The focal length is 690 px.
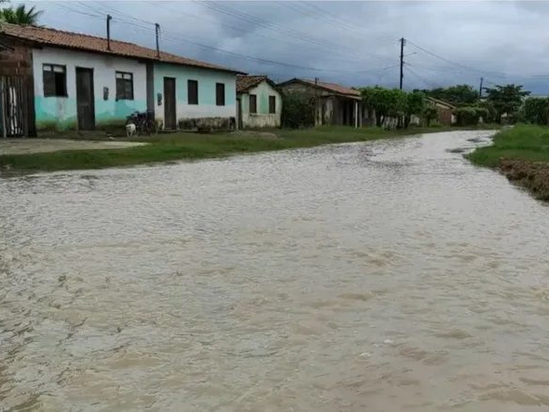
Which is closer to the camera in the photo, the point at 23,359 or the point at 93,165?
the point at 23,359

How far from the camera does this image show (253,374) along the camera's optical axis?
3921 mm

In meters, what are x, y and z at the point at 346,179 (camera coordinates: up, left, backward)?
(0.57, -1.53, -14.64)

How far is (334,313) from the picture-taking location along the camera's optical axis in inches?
197

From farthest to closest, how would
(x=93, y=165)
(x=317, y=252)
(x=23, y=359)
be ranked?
1. (x=93, y=165)
2. (x=317, y=252)
3. (x=23, y=359)

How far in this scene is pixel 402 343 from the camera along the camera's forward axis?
14.2ft

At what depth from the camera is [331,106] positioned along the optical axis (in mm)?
49960

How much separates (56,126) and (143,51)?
820 cm

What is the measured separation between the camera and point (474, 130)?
186 ft

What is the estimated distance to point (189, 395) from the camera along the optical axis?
12.1ft

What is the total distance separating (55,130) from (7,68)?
2684 millimetres

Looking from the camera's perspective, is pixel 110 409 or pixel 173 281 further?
pixel 173 281

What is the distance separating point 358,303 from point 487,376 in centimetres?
154

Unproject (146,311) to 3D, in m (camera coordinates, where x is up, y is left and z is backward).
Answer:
(-0.76, 0.92, -5.11)

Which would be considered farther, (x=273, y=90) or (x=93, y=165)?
(x=273, y=90)

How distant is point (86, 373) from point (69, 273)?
240cm

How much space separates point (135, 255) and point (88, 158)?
1080 cm

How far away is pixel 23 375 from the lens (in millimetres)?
3985

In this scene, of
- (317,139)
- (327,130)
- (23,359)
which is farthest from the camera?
(327,130)

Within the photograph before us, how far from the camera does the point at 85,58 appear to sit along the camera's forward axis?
86.8ft

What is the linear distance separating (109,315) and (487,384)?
8.79 feet

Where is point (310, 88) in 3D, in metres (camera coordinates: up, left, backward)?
(8.29, -2.57, -48.54)

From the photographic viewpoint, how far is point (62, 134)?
25.1 m
